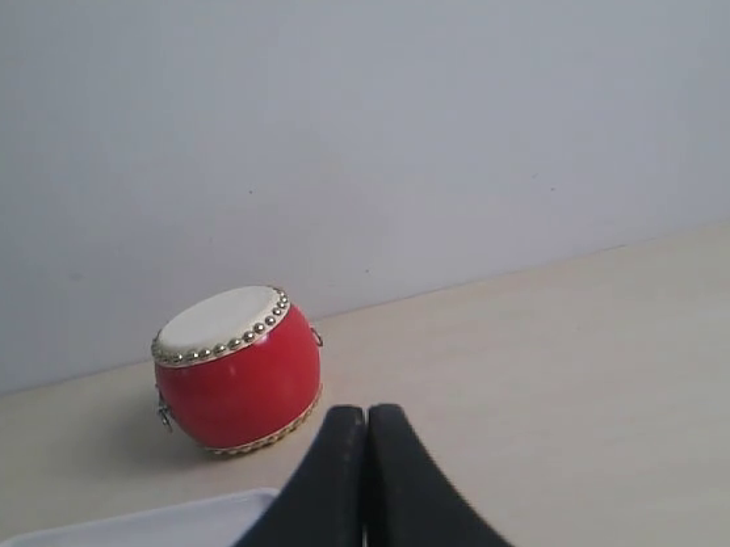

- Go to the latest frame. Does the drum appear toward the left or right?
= left
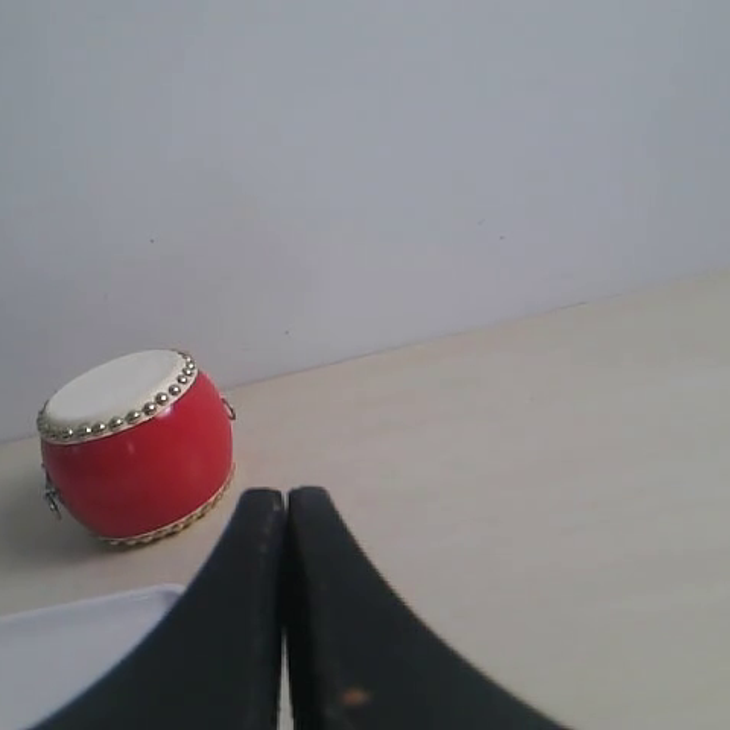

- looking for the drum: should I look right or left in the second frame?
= left
